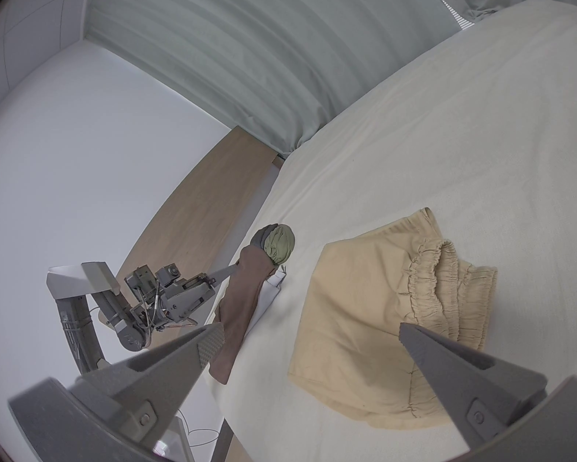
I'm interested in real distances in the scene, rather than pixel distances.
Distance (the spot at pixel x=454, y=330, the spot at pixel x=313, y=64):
50.3 inches
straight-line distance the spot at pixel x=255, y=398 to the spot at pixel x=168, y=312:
9.4 inches
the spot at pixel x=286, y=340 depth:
13.3 inches
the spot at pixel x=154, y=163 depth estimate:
39.1 inches
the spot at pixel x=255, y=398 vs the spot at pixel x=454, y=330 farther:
The spot at pixel x=255, y=398
